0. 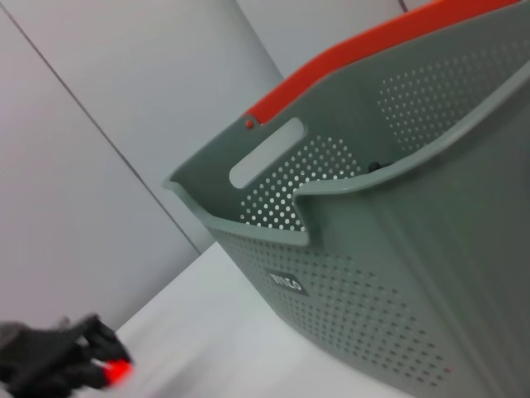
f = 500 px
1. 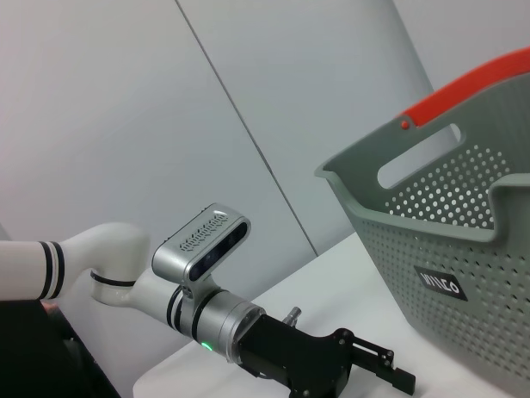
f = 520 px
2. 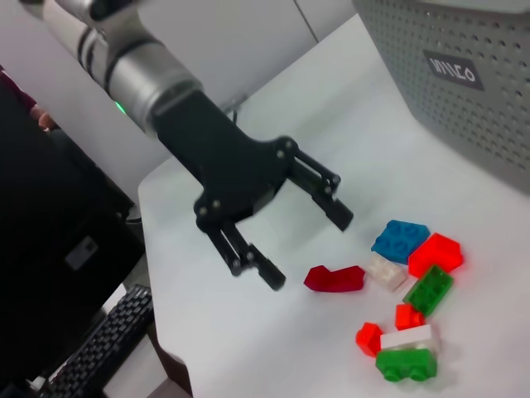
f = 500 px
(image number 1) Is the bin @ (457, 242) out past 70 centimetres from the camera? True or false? False
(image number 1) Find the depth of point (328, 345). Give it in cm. Around 46.7 centimetres
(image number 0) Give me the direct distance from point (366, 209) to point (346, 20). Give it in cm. Around 50.8 centimetres
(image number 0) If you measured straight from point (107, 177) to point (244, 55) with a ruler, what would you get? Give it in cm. Around 32.9 centimetres
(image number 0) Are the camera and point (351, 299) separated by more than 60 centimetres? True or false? False
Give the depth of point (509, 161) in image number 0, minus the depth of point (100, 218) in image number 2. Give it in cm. -54.4 centimetres
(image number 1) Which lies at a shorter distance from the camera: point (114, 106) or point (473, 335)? Point (473, 335)
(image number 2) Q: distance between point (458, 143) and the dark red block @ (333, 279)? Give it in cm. Around 14.4 centimetres
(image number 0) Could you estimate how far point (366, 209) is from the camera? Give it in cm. Around 22.7 centimetres
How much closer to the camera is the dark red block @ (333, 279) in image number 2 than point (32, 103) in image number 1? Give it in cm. 39.5 centimetres
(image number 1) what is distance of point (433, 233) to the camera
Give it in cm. Around 33.6 centimetres
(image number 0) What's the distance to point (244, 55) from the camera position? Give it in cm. Around 92.0 centimetres
